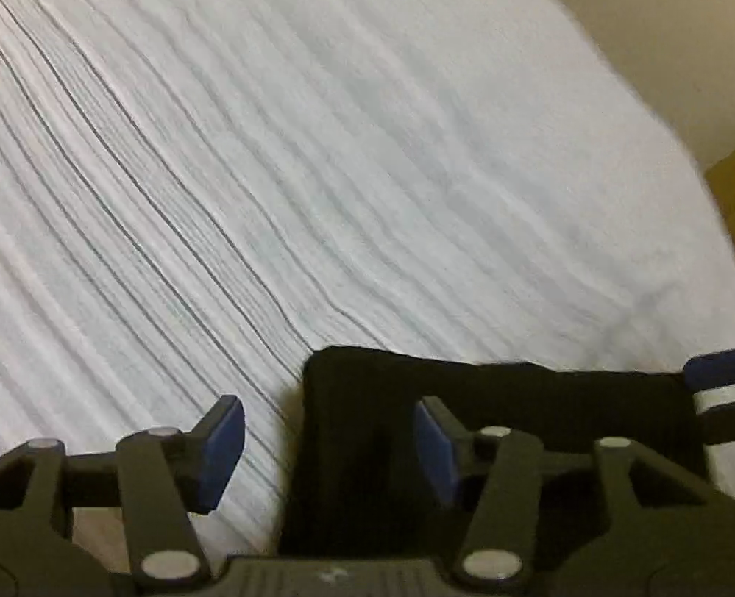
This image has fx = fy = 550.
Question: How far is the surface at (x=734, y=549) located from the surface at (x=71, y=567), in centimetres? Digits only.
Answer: 9.0

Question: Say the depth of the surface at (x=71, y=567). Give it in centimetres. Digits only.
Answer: 5.8

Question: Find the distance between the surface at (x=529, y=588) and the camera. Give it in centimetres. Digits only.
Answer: 6.2

